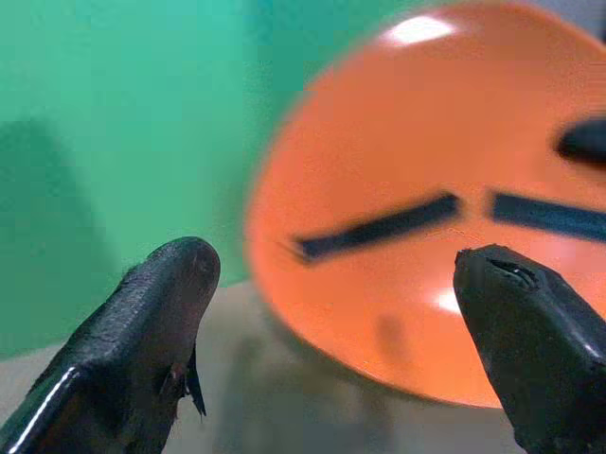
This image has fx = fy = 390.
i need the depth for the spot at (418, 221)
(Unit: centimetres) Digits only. 20
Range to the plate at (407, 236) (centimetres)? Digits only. 20
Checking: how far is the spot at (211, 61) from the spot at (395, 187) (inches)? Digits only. 7
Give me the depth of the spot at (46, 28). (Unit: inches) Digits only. 10
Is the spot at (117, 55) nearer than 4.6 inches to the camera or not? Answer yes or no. No.
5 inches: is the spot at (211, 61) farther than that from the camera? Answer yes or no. Yes.
